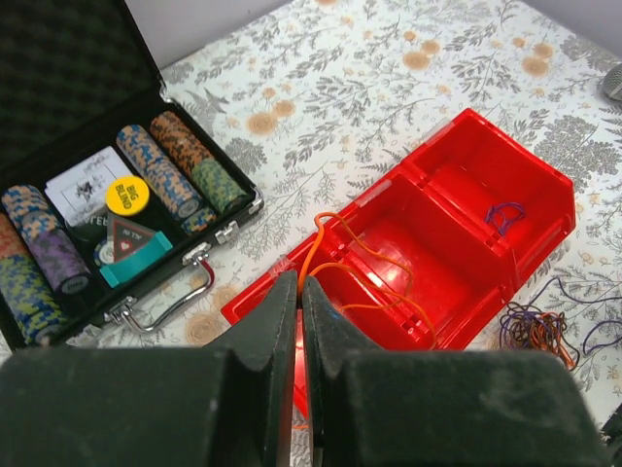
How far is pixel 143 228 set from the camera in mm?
440

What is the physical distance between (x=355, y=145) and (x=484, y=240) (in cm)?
22.0

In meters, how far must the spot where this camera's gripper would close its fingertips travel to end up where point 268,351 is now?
0.07

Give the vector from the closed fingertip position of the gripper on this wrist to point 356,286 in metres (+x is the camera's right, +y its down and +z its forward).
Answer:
(0.051, 0.029, 0.210)

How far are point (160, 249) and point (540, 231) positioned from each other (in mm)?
429

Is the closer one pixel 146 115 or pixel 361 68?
pixel 146 115

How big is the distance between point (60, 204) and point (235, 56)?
1.089 feet

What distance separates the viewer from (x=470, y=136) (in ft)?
1.48

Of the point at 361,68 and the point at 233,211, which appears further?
the point at 361,68

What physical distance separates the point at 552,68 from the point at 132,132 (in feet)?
2.01

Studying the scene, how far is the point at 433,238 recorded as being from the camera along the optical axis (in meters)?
0.43

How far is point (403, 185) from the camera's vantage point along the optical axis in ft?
1.35

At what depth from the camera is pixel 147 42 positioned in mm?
528

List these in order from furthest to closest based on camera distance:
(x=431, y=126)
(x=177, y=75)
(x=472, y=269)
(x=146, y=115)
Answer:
(x=177, y=75)
(x=431, y=126)
(x=146, y=115)
(x=472, y=269)

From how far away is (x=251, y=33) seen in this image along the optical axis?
60.7cm

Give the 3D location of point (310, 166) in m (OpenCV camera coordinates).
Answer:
(0.009, -0.092, 0.500)

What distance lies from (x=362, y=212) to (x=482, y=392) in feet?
1.23

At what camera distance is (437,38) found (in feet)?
1.98

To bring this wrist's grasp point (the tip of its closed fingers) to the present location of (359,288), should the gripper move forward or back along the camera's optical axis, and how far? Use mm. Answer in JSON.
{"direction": "forward", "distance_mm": 207}

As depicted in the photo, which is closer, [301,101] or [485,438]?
[485,438]

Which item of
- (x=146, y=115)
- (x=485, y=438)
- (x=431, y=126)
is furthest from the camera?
(x=431, y=126)

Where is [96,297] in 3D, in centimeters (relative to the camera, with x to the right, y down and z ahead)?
(-22.0, 6.4, 40.3)

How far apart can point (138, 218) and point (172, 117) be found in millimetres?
136

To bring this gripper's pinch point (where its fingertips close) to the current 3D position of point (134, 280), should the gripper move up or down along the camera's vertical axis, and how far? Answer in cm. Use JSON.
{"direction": "down", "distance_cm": 2.7}

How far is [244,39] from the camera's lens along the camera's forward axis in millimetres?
601

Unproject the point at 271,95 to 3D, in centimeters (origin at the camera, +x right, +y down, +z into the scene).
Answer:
(-4.6, -20.4, 55.2)

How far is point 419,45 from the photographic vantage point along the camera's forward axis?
596mm
